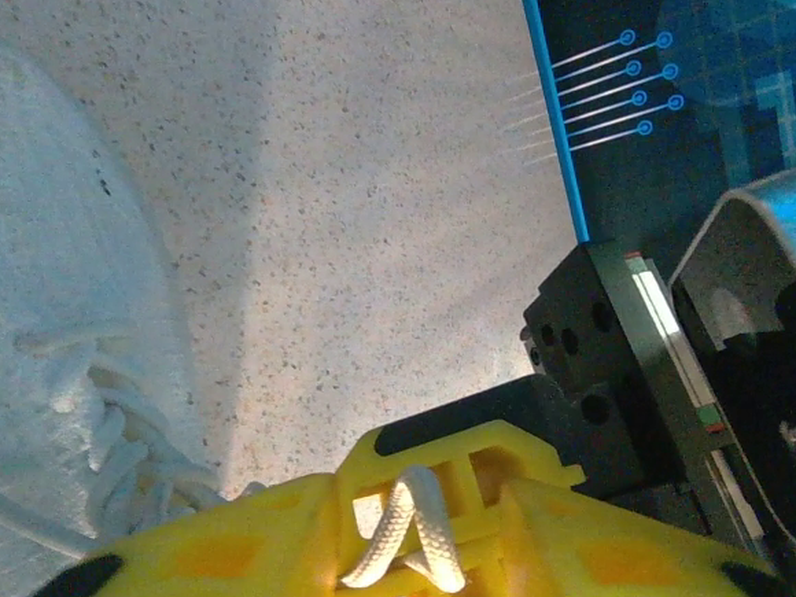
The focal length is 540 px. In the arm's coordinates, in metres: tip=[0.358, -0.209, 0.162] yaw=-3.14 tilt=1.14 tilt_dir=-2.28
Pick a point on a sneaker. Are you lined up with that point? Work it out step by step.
Sneaker: pixel (84, 409)
Spot straight below the gripper: (418, 505)
Offset right in the picture ≈ -0.014 m
Offset up in the picture ≈ 0.021 m
Picture right, in the arm's axes = (cos(yaw), sin(yaw)) = (cos(-3.14), sin(-3.14)) = (-1.000, -0.002)
Picture up, in the arm's axes = (-sin(yaw), cos(yaw)) = (0.002, -1.000)
Move = offset right · picture right + offset up · picture up = -0.014 · (-1.000, -0.002) + 0.021 · (0.002, -1.000) = (0.014, -0.021) m
Target = tip + move = (0.358, -0.209) + (0.014, -0.021) = (0.372, -0.230) m
Distance to move = √(0.014² + (-0.021)²) = 0.025 m
Lined up (within 0.02 m)? 0.025 ≥ 0.02, so no
